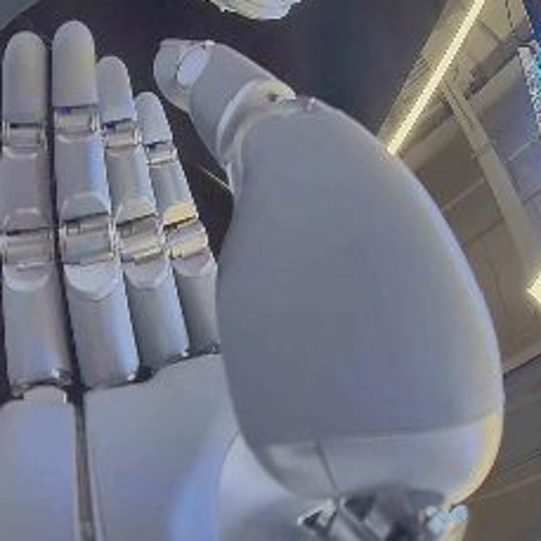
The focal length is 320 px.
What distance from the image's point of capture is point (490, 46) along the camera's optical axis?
2.179 metres

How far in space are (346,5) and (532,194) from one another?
1.807 meters

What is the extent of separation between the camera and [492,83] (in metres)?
2.087

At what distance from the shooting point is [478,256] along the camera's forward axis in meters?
2.077

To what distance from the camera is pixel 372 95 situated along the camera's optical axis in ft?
3.542

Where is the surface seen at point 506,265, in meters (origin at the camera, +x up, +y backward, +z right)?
(-0.070, -1.875, 1.600)

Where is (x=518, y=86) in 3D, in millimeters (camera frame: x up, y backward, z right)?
(989, -1863, 1963)

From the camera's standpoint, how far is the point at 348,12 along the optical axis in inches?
35.05

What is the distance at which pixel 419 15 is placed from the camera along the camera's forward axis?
938 mm

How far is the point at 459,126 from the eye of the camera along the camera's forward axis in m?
2.271

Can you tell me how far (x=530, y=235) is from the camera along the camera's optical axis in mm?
1480

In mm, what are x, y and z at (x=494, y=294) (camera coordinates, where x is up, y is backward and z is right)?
(-213, -1913, 1513)

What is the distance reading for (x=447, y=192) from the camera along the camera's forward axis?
222.8 cm
